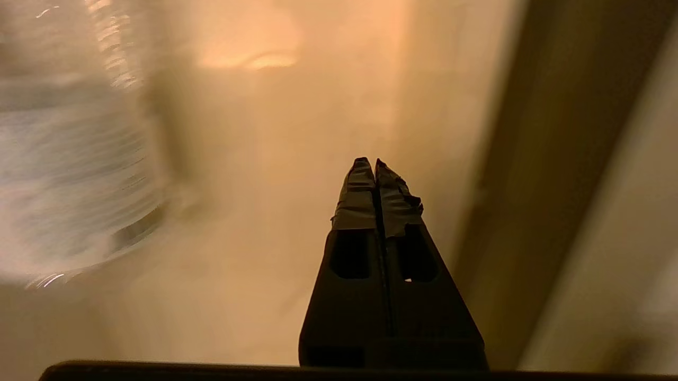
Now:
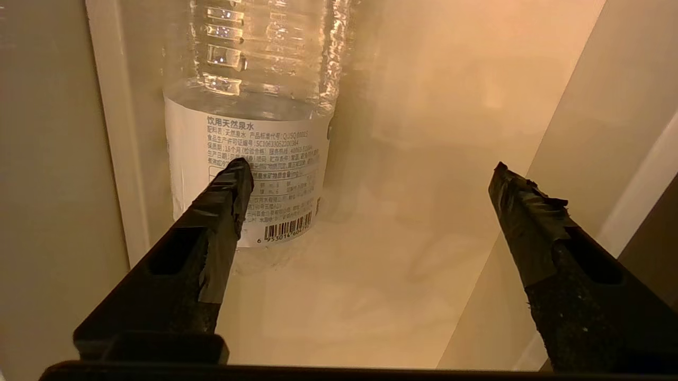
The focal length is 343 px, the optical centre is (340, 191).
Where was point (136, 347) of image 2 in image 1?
on the gripper
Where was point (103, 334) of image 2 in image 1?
on the gripper
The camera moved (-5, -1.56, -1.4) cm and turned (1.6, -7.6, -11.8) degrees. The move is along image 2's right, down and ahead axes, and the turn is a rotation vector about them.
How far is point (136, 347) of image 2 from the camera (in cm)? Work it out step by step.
In image 1: it moves with the camera, so can't triangulate
Depth by eye ≈ 5.7 cm
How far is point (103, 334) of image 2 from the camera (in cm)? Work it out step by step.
In image 1: it moves with the camera, so can't triangulate
Depth by eye ≈ 6.0 cm
